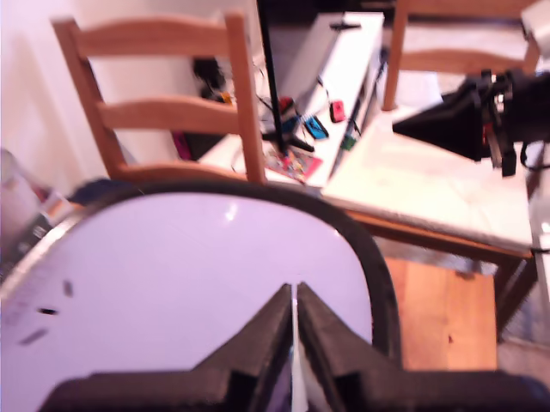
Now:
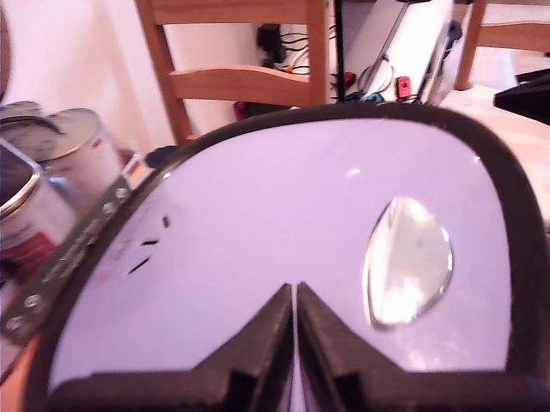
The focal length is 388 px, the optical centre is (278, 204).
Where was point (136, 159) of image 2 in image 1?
[56, 196]
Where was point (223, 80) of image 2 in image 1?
[153, 111]
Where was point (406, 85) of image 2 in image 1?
[340, 108]
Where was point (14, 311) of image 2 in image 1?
out of view
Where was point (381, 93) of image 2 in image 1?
[316, 115]
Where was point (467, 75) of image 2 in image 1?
[392, 98]
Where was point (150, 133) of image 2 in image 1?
[81, 165]
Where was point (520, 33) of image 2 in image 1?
[436, 57]
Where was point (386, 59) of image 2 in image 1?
[320, 83]
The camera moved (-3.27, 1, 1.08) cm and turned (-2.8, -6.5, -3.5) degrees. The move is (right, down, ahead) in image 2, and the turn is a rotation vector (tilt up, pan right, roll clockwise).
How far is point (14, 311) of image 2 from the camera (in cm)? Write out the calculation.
In image 1: out of view, so can't triangulate
Depth ~ 36.2 cm
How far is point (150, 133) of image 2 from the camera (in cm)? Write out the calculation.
In image 1: (81, 165)
Lens distortion: small
With the camera's turn undone = (81, 165) rotated by (2.8, 6.5, 3.5) degrees = (136, 138)
Shift in x = 136 - 150 = -14 px
Pixels from centre = 136 - 278 = -142 px
Depth = (focal length * move right - pixels from centre * move ahead) / shift = (388 * (-3.27) - (-142) * 1.08) / (-14) = (-1268.76 - (-153.36)) / (-14) = -1115.4 / (-14) = 79.7 cm
